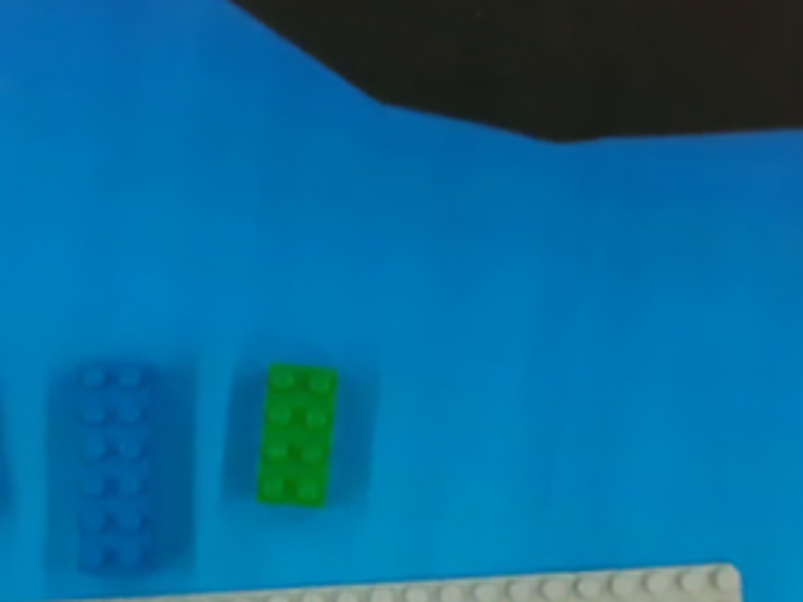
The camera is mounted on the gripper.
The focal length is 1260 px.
Q: Because of the blue brick at (x=112, y=383), which side of the frame is the safe lane, right or left?
A: right
Q: Sharing only one half of the picture, left or right, which half would mostly show the blue brick at (x=112, y=383)?
A: left
